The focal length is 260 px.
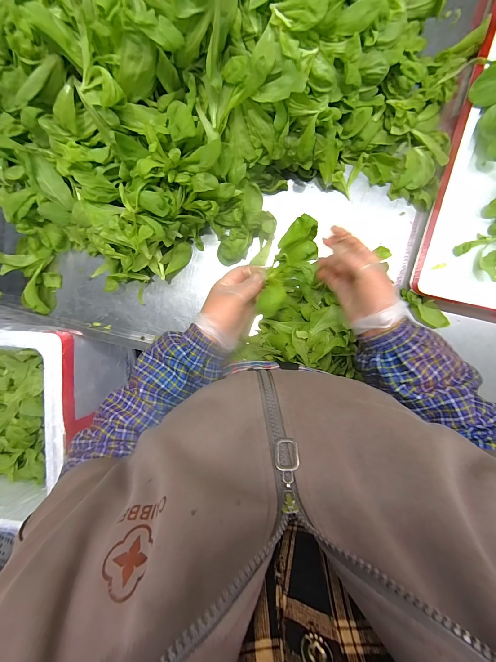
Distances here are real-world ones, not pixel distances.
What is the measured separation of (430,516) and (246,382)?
154 millimetres

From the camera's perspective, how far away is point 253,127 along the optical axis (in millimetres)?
369

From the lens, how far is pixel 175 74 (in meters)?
0.326

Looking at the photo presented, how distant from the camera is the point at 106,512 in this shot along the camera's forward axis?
0.661ft

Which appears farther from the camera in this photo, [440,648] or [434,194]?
[434,194]

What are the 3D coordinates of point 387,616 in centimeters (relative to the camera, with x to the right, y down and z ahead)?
(6.1, 12.5, 11.4)

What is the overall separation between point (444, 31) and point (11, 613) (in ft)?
2.715

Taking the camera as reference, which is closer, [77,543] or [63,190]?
[77,543]

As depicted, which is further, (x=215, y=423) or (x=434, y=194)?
(x=434, y=194)

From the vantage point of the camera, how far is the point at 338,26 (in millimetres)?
317

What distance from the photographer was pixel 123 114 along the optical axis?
0.354 metres

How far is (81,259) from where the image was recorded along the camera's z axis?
0.505 metres

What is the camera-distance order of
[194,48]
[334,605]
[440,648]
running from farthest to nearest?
[194,48] → [334,605] → [440,648]

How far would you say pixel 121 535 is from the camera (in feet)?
0.586

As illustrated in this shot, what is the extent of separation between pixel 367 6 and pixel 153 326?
1.710 feet

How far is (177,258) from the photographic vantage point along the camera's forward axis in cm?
47.5

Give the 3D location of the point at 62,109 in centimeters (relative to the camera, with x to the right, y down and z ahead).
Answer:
(-25.3, -30.1, 35.5)

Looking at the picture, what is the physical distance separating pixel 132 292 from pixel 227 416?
364 mm

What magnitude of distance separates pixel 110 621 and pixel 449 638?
0.543ft

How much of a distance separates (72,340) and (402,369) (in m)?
0.550

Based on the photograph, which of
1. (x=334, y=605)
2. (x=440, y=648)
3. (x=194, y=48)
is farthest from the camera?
(x=194, y=48)

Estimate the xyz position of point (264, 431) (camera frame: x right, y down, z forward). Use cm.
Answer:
(1.3, 8.0, 20.8)

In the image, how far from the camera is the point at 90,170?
38.8 centimetres
